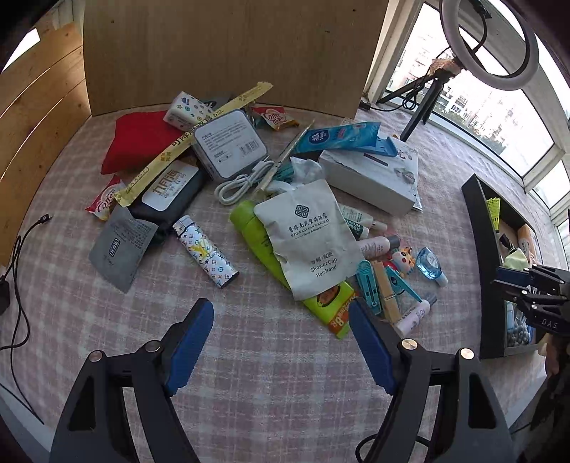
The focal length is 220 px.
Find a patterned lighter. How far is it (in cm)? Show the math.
Location: (206, 251)
Edge pixels: (194, 259), (213, 243)
Span in the image = √((213 − 194)² + (259 − 243)²) = 25 px
Real span ≈ 2.3 cm
Depth = focal length × real span / span in the image = 220 × 2.3 / 25 = 20.2 cm
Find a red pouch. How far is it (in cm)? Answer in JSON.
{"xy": [139, 142], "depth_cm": 20.1}
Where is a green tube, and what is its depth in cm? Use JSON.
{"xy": [257, 232], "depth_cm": 19.0}
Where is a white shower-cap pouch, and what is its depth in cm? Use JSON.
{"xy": [308, 237], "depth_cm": 18.6}
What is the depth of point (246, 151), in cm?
22.4
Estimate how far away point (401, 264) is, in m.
0.204
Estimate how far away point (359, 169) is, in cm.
22.0
